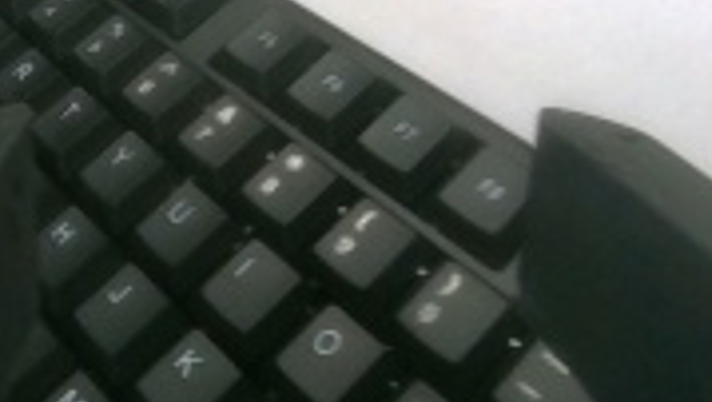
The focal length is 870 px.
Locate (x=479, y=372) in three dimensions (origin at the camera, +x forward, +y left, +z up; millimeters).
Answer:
(142, -18, -26)

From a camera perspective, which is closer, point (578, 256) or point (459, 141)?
point (578, 256)

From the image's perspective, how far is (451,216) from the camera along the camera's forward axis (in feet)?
0.507

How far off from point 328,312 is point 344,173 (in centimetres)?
2.9

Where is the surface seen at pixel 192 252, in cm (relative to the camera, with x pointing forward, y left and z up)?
(15.4, 2.9, -0.9)

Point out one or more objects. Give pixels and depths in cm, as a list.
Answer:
- keyboard [196, 228]: 15.6 cm

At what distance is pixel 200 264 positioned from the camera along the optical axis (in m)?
0.155

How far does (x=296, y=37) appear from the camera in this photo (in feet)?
0.579

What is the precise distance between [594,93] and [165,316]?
4.06 inches

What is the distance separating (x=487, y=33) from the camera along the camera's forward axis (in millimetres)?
204

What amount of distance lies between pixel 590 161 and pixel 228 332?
0.251 feet

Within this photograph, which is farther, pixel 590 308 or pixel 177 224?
pixel 177 224

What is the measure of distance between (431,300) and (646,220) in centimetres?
6.6

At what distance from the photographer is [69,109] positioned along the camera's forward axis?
0.173 metres

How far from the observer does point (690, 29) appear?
7.87 inches

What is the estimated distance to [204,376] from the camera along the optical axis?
0.469ft

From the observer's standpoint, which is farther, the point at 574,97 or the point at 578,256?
the point at 574,97

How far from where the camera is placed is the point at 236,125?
167mm
